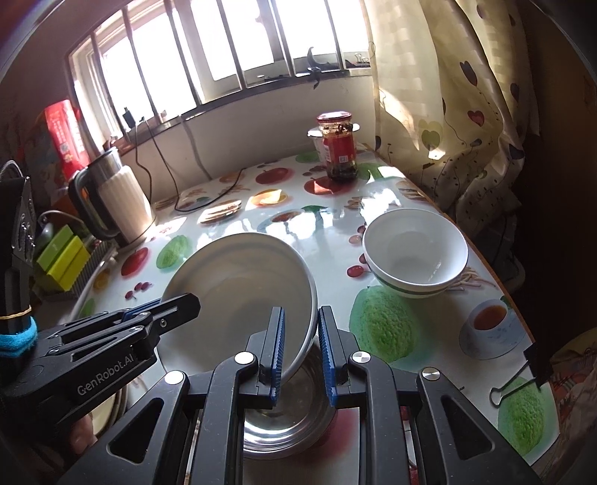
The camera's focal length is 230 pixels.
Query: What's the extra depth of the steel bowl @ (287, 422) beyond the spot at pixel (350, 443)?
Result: 2.4 centimetres.
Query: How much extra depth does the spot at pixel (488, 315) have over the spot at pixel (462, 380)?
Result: 3.3 centimetres.
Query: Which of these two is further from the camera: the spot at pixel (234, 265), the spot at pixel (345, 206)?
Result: The spot at pixel (345, 206).
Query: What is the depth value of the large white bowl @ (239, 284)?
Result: 16.3 centimetres.
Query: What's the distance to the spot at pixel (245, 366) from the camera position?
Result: 7.1 centimetres.
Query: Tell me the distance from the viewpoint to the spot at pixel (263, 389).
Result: 6.4 centimetres.
